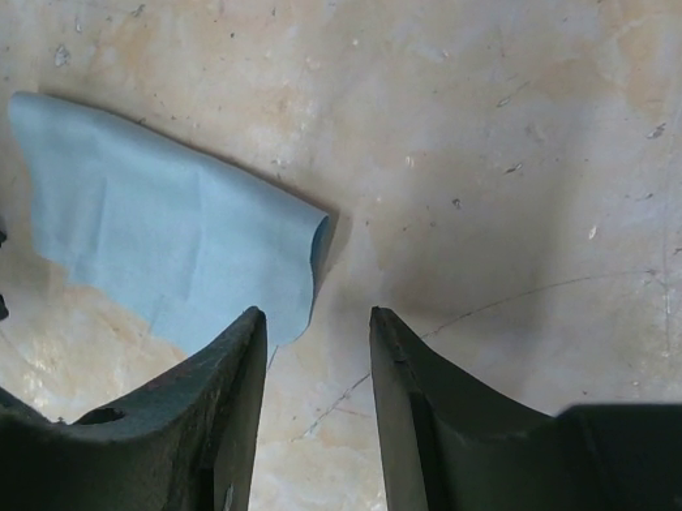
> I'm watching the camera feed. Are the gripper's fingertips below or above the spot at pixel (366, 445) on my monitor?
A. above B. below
A.
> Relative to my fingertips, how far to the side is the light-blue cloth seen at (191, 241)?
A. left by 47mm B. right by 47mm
A.
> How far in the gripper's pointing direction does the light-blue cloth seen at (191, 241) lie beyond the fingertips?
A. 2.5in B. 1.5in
B.
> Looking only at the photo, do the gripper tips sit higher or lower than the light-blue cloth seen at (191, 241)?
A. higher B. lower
B.
